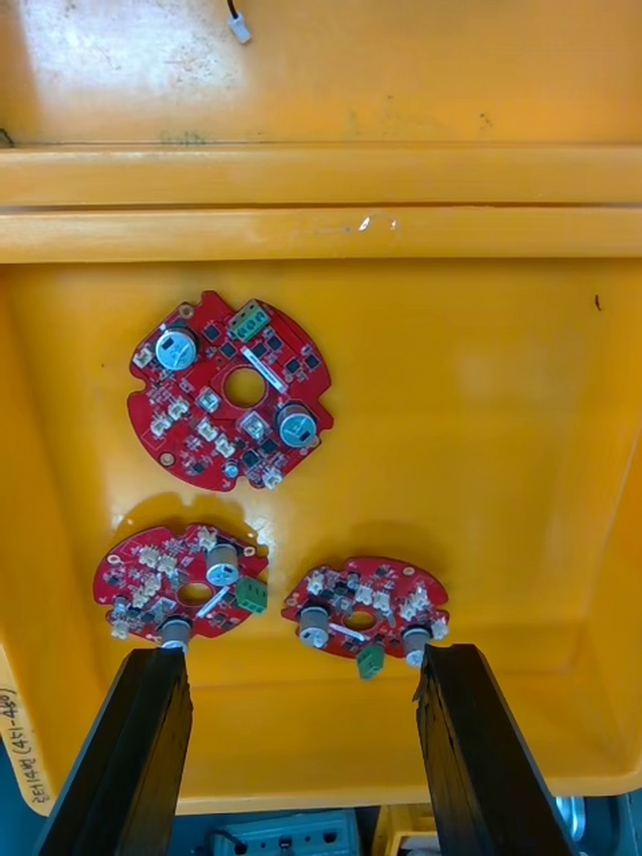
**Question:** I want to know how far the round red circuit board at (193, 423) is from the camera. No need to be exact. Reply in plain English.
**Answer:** Its depth is about 24 cm.

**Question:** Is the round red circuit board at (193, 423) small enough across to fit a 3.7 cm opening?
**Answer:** no

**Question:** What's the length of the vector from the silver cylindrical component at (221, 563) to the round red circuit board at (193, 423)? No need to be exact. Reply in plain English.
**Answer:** 8 cm

